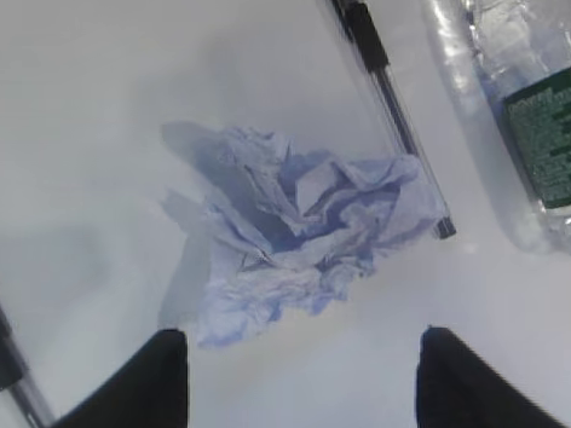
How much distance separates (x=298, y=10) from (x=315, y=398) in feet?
0.567

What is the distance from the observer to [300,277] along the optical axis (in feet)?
0.815

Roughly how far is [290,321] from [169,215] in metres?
0.068

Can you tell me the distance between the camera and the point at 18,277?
0.767ft

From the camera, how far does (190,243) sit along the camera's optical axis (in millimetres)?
250

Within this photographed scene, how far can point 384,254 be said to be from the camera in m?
0.254

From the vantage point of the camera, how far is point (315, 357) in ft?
0.845

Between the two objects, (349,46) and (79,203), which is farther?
(349,46)

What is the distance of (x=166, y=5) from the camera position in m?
0.258

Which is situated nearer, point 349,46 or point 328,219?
point 328,219

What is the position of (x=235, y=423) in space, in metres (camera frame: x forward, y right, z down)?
(0.247, -0.021, 0.087)

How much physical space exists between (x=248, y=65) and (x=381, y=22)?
0.225 ft

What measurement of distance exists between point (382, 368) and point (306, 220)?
8.1cm

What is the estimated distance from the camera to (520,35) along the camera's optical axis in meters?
0.257

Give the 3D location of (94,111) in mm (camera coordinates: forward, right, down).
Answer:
(247, -78, -42)

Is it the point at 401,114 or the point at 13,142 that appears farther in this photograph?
the point at 401,114

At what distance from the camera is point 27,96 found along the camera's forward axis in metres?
0.242
